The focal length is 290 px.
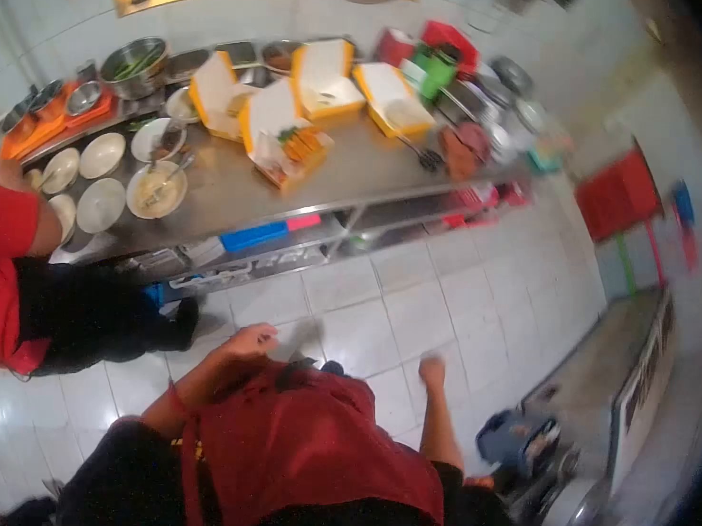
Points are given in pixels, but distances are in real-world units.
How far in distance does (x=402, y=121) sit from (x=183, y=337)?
1.31m

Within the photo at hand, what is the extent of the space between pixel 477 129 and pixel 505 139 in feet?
0.41

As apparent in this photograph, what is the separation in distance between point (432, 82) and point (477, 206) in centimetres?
62.9

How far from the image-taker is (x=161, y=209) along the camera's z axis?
1.892 feet

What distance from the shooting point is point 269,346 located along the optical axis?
2.008 feet

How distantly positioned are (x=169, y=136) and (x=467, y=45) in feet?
3.75

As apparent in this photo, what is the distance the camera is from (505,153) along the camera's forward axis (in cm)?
96.4

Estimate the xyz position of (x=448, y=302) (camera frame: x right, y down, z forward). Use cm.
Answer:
(59.8, 24.2, 171.3)

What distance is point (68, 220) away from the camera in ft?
1.47

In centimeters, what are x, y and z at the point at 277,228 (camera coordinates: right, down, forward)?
(-24.1, -11.6, 94.8)

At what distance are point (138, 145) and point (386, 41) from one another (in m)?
0.92

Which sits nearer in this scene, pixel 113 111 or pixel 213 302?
pixel 113 111

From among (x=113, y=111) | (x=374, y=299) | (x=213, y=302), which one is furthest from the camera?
(x=374, y=299)

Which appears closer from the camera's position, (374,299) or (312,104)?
(312,104)

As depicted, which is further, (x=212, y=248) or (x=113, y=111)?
(x=212, y=248)

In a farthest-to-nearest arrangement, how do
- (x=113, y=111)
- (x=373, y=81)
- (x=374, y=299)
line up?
(x=374, y=299)
(x=373, y=81)
(x=113, y=111)

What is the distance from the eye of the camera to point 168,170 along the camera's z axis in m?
0.58

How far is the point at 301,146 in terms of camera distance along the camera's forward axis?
28.00 inches

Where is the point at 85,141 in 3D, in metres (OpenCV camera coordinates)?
(-0.726, -0.347, 0.509)

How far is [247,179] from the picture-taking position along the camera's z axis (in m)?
0.72

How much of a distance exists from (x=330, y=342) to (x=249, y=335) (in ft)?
3.14

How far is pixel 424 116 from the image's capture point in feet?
2.94

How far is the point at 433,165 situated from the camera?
87.7cm
